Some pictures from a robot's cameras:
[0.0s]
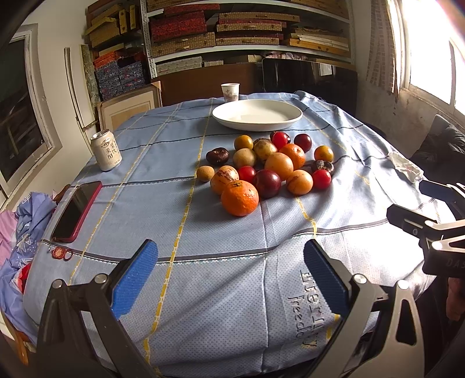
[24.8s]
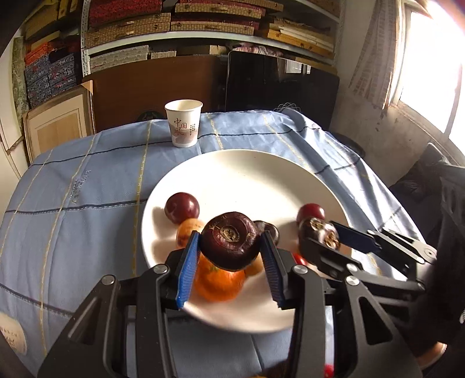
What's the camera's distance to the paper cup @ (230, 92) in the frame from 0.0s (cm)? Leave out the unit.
61.2
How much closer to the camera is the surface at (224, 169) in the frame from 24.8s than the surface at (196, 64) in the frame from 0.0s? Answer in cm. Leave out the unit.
93.3
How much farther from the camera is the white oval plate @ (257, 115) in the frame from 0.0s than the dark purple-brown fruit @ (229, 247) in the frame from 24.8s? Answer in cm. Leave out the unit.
40.3
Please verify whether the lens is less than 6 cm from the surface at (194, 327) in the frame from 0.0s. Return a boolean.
false
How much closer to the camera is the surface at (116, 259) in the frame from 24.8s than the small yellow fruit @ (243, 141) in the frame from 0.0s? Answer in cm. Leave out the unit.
15.8
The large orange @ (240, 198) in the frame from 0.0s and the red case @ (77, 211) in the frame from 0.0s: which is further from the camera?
red case
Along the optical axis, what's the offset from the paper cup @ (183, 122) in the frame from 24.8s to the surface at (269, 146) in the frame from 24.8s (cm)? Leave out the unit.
7.7
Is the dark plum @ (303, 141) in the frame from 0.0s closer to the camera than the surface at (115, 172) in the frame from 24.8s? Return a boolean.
false
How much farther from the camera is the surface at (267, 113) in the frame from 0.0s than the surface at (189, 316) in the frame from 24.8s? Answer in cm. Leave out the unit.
38.3
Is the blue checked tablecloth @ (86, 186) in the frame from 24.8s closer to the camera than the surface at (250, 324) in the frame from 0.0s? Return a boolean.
false
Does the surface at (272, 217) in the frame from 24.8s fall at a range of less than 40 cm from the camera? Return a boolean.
true
